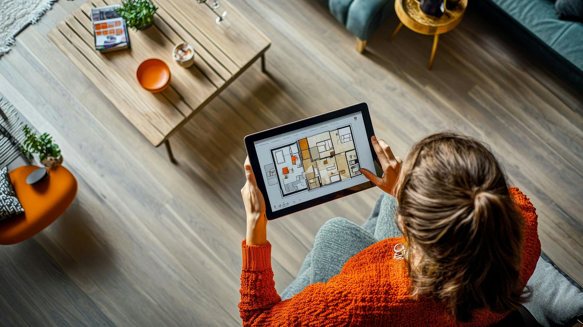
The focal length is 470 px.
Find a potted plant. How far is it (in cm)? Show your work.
Pixel: (41, 147)
Edges: (22, 130), (60, 163)
Size in the image = √((60 − 22)² + (163 − 130)²) = 50 px
Actual size ≈ 25.7 cm
Distance from the camera = focal length × actual size / size in the image = 470 × 25.7 / 50 = 241.6 cm
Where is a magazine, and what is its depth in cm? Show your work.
Pixel: (109, 29)
Edges: (101, 7), (116, 50)
Size in the image = √((116 − 101)² + (50 − 7)²) = 46 px
Actual size ≈ 24.7 cm
Distance from the camera = focal length × actual size / size in the image = 470 × 24.7 / 46 = 252.4 cm
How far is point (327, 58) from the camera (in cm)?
296.0
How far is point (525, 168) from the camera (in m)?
2.76
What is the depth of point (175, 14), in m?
2.56
